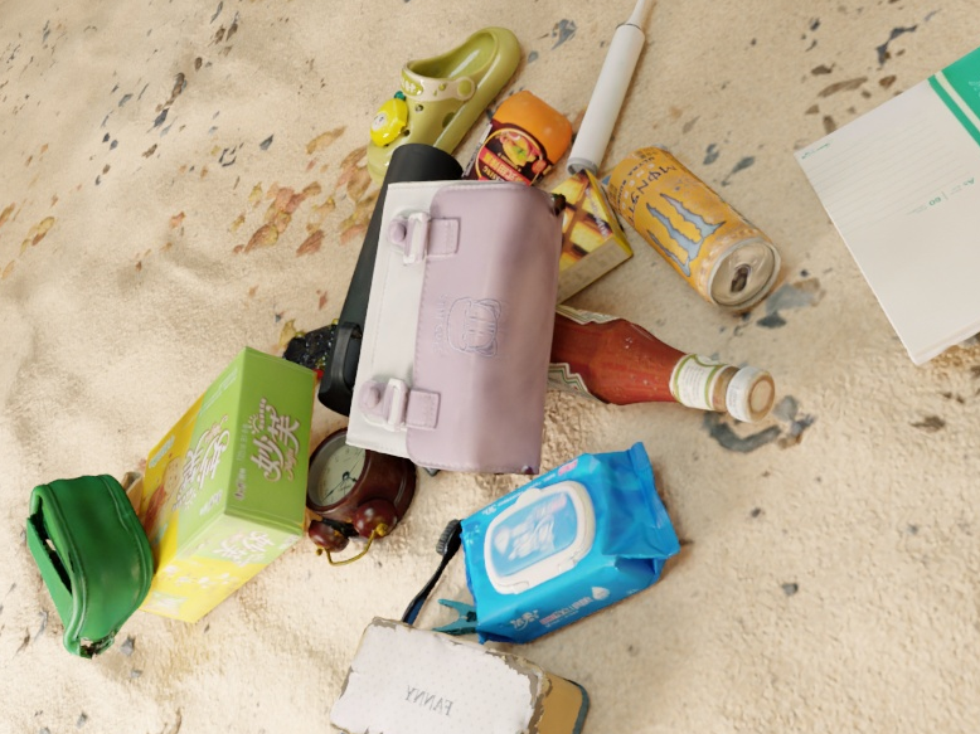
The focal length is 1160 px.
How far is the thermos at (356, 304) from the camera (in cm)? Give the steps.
Opposite edges: (438, 148), (319, 402)
Physical size parallel to the image plane ~ 24.0 cm
Apparent size = sqrt((438 - 319)**2 + (402 - 148)**2) = 280 px
Depth = focal length * physical size / apparent size = 1160 * 24.0 / 280 = 99.4 cm
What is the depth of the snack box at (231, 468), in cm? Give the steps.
Opposite edges: (237, 355), (214, 608)
Physical size parallel to the image plane ~ 21.4 cm
Apparent size = sqrt((237 - 214)**2 + (608 - 355)**2) = 254 px
Depth = focal length * physical size / apparent size = 1160 * 21.4 / 254 = 97.7 cm
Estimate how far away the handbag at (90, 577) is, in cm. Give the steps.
Opposite edges: (40, 484), (101, 653)
Physical size parallel to the image plane ~ 14.9 cm
Apparent size = sqrt((101 - 40)**2 + (653 - 484)**2) = 180 px
Depth = focal length * physical size / apparent size = 1160 * 14.9 / 180 = 96.0 cm
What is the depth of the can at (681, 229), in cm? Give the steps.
Opposite edges: (623, 158), (765, 296)
Physical size parallel to the image plane ~ 13.9 cm
Apparent size = sqrt((765 - 623)**2 + (296 - 158)**2) = 198 px
Depth = focal length * physical size / apparent size = 1160 * 13.9 / 198 = 81.4 cm
